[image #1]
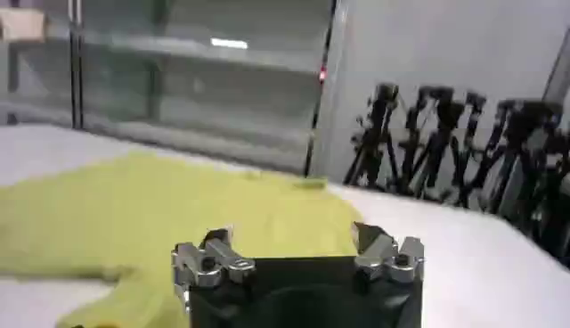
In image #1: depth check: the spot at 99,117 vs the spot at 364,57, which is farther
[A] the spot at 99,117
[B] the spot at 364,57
[B] the spot at 364,57
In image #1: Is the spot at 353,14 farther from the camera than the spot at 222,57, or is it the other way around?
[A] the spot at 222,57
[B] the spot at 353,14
[B] the spot at 353,14
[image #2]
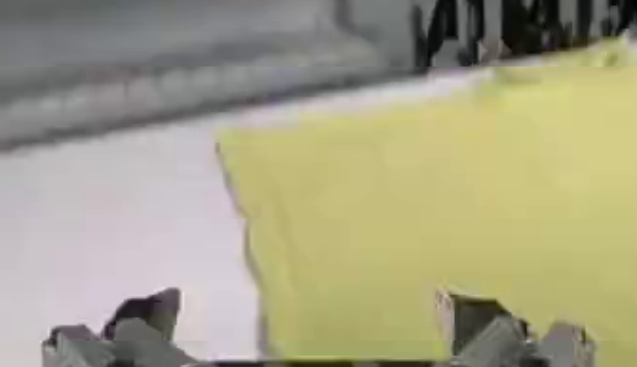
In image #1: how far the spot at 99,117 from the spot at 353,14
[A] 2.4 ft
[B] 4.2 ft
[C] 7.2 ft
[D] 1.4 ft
[B] 4.2 ft
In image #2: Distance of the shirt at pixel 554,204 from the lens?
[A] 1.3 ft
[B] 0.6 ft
[A] 1.3 ft
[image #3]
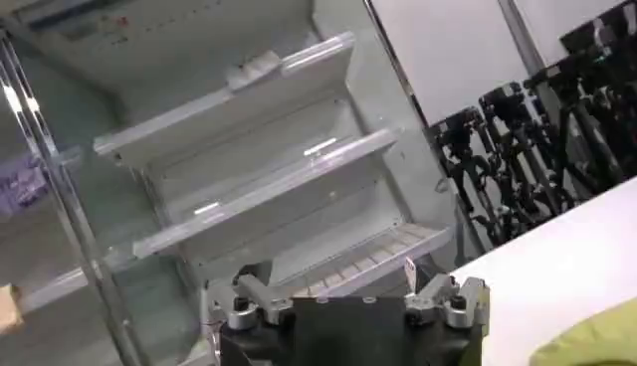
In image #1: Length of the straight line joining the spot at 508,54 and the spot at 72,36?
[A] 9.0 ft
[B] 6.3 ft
[B] 6.3 ft
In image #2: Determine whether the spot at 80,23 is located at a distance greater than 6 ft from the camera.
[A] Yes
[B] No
[B] No
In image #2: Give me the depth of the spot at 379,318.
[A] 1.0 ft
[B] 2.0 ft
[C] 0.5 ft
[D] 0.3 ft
[A] 1.0 ft
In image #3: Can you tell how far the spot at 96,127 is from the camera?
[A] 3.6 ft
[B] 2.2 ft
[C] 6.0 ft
[A] 3.6 ft
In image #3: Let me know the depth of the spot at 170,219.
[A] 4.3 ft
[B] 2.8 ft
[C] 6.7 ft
[A] 4.3 ft
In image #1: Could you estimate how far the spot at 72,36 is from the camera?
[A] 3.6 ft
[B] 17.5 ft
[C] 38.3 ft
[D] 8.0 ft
[A] 3.6 ft
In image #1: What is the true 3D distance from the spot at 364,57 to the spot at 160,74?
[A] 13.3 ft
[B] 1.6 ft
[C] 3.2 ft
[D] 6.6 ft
[C] 3.2 ft
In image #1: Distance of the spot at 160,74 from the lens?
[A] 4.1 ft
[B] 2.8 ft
[A] 4.1 ft
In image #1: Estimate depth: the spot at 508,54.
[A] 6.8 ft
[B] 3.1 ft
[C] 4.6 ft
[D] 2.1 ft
[C] 4.6 ft
